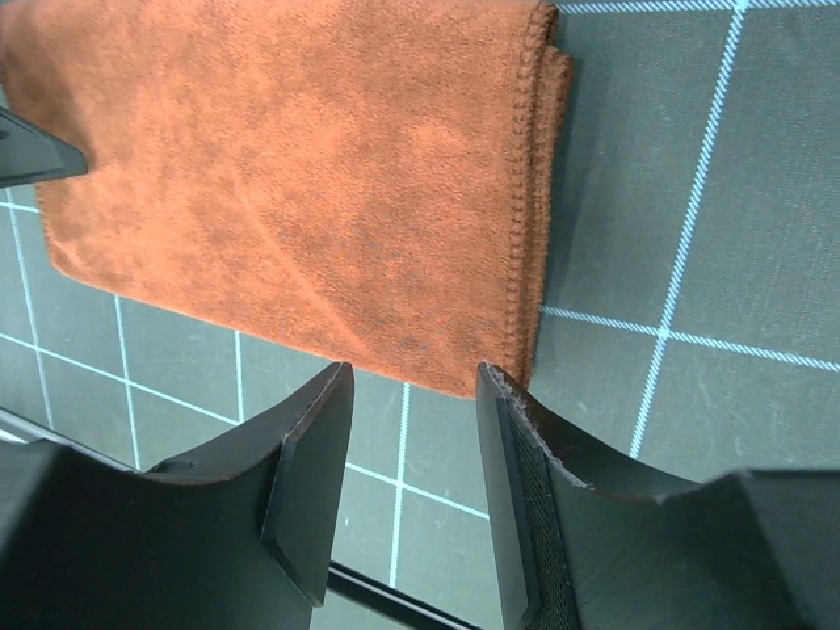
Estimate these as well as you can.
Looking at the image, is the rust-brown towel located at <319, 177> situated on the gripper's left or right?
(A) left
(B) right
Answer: A
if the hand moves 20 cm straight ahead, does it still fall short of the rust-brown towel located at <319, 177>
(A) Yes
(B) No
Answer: B
